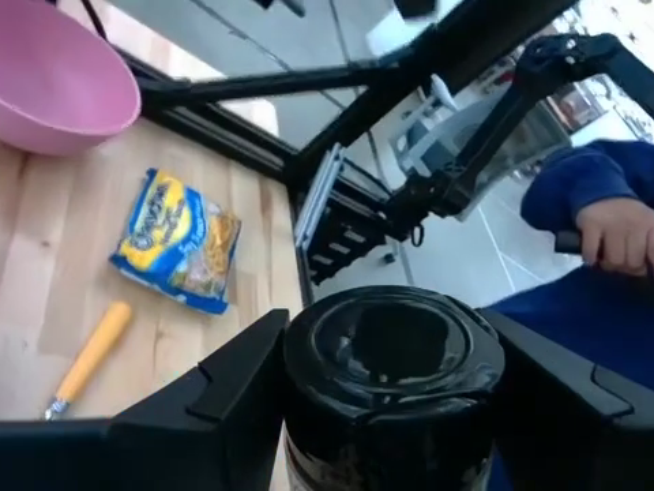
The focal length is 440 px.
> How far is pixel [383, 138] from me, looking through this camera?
The depth is 100.1 in.
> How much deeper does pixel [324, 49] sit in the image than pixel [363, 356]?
That's about 131.7 in.
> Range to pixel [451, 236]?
It's roughly 138.6 in from the lens.
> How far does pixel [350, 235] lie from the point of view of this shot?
About 30.3 in.
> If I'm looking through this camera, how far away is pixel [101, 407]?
13.2 in or so.
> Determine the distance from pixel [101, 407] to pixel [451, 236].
About 133.8 in, straight-line.
